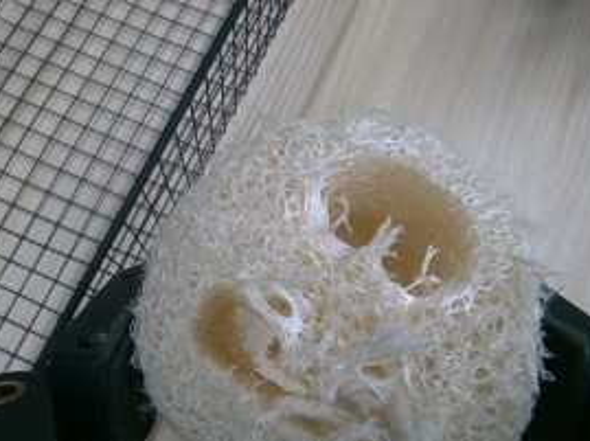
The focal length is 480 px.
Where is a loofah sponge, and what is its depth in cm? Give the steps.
Pixel: (338, 330)
Endpoints: (150, 262), (538, 366)
Apparent size = sqrt((538 - 150)**2 + (366 - 262)**2) = 402 px
True size ~ 5.8 cm
Depth = focal length * true size / apparent size = 480 * 5.8 / 402 = 6.9 cm
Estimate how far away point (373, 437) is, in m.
0.061
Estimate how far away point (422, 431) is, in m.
0.062
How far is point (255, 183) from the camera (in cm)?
7.0
